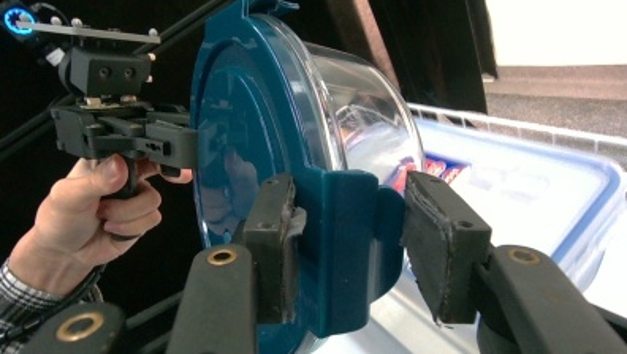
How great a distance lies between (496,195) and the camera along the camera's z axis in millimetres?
206

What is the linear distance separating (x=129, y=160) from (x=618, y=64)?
1.88 meters

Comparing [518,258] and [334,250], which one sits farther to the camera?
[334,250]

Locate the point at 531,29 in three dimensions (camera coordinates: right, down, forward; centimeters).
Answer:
(101.2, -68.8, 157.0)

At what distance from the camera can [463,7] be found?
1.25 meters

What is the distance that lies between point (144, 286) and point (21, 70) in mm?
784

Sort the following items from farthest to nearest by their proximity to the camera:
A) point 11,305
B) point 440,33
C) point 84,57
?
point 440,33 → point 11,305 → point 84,57

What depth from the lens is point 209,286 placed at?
0.06m

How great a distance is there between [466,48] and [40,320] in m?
1.49

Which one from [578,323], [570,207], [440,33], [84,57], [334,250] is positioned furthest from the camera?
[440,33]

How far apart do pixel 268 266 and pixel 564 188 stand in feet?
0.63

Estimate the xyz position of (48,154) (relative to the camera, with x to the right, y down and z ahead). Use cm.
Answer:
(-73.3, -6.3, 96.2)

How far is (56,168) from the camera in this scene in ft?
3.22

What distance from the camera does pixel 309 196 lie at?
92 millimetres

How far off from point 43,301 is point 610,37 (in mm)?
1921

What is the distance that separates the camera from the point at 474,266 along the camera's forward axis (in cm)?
7.0

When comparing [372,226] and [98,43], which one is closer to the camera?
[372,226]

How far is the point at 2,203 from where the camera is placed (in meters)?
0.95

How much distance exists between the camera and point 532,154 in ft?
0.70

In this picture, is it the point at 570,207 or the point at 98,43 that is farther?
the point at 98,43

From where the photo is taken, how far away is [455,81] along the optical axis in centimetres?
148.8

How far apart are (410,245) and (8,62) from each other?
1160 mm

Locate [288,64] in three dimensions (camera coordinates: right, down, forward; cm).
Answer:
(-0.7, -3.3, 10.2)
